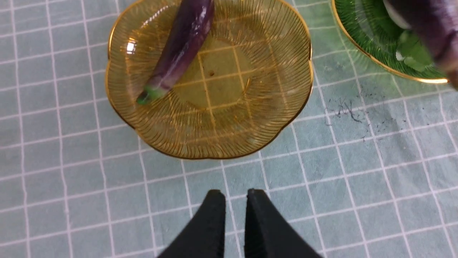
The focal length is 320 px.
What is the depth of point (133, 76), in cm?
41.0
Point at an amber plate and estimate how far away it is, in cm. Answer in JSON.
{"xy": [239, 95], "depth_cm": 41.6}
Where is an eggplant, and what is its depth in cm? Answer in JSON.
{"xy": [193, 20], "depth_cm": 39.1}
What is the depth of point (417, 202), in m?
0.38
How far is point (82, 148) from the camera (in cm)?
40.2
